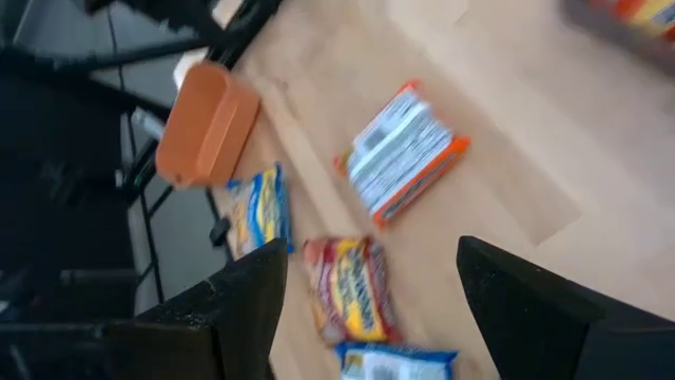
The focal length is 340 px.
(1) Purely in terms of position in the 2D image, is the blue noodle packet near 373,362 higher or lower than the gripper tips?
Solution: In the 2D image, the blue noodle packet near 373,362 appears lower than the gripper tips.
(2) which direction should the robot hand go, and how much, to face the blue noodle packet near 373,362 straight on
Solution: 26 mm to the right and 232 mm down to line up with the blue noodle packet near 373,362.
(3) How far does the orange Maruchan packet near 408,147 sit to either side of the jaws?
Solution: Something like 66 mm to the right.
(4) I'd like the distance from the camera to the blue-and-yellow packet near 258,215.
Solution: I'd estimate 499 mm.
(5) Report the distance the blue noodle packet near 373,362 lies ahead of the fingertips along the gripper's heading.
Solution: That'd be 172 mm.
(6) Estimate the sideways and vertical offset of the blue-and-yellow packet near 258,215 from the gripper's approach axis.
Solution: The sideways and vertical offset from the gripper's axis to the blue-and-yellow packet near 258,215 is 127 mm to the left and 151 mm down.
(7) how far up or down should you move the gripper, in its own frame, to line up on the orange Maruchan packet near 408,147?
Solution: For the arm to point straight at the orange Maruchan packet near 408,147, its up/down shift in gripper coordinates is 28 mm down.
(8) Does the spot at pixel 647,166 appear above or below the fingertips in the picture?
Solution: In the picture, the spot at pixel 647,166 is above the fingertips.
